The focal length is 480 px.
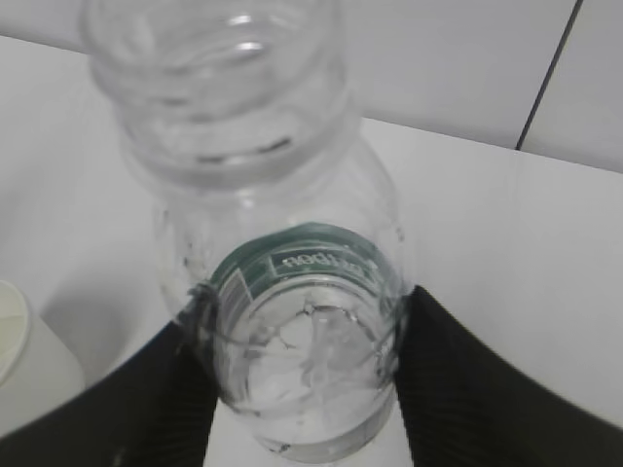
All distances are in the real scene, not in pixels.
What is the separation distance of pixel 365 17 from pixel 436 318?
0.304 m

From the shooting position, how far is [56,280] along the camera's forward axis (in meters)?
0.358

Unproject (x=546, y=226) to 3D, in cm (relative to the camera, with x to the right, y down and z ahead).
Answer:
(16.9, 0.8, 35.0)

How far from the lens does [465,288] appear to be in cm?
32.6

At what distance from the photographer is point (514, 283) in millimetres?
326

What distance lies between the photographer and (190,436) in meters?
0.089

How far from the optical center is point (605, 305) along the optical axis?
1.023ft

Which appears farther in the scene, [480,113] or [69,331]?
[480,113]

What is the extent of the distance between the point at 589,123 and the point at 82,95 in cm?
45.2

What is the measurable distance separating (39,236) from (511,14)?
0.383 metres

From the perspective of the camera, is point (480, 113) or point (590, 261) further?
point (480, 113)

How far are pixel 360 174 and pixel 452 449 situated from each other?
0.313 m

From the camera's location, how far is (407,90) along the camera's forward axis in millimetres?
391

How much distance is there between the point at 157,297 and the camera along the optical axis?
13.48 inches

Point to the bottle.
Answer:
(291,283)

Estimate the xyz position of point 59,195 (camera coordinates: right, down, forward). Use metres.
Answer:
(-0.214, -0.017, 0.406)

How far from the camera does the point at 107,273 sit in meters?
0.358

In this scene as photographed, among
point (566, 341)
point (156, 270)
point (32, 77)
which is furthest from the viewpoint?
point (32, 77)
